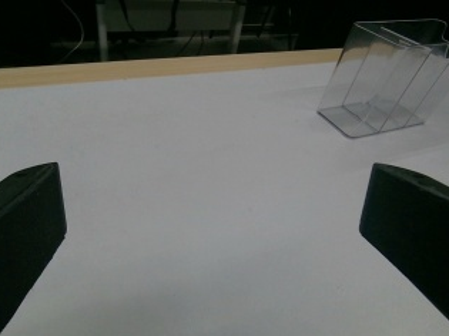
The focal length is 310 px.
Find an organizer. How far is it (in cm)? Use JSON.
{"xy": [401, 67], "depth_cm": 27.8}
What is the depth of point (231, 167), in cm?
28.1
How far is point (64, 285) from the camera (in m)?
0.18
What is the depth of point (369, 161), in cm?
30.9
